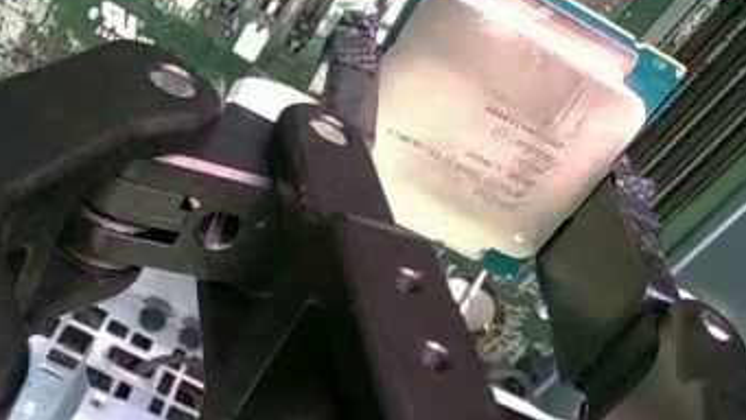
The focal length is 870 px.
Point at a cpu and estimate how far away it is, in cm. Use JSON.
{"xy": [513, 114], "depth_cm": 14.2}
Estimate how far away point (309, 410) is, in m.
0.075
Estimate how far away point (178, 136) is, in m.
0.100
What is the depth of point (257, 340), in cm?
9.7
